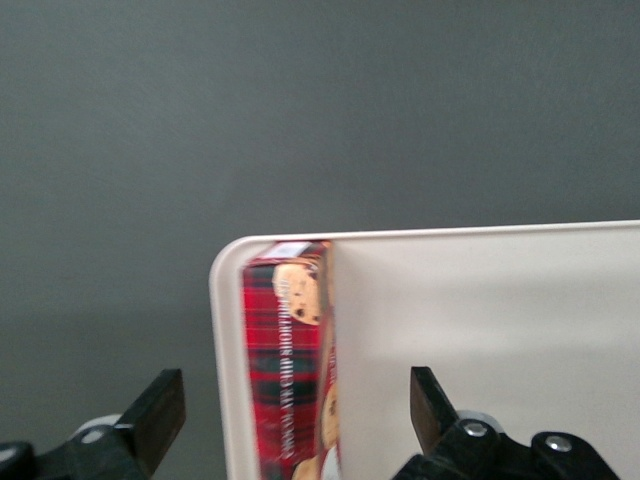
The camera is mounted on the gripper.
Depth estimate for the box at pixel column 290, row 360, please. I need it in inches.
7.2
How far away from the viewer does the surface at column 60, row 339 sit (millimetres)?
278
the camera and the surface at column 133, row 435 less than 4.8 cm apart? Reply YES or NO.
NO
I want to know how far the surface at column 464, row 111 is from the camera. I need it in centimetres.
24.4
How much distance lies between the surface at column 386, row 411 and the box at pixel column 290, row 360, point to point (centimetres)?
12.2
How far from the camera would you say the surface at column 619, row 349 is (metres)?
0.255
